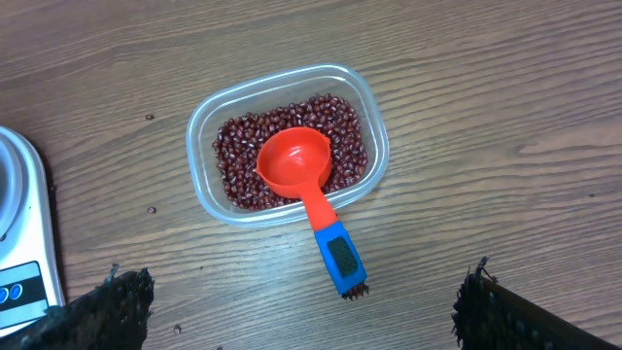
depth to the tub at [199, 159] = 261 millimetres.
depth at the red scoop at [294, 159] = 293 millimetres.
further back: the spot at pixel [213, 212] or the spot at pixel [188, 309] = The spot at pixel [188, 309].
depth of the spot at pixel [507, 137] = 312 millimetres.
the spot at pixel [537, 272] range from camera = 289 millimetres.
the spot at pixel [571, 59] distance from viewpoint = 319 millimetres.
viewer distance to the spot at pixel [259, 95] = 273 millimetres.
lens-to-spot at pixel [22, 117] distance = 357 millimetres.
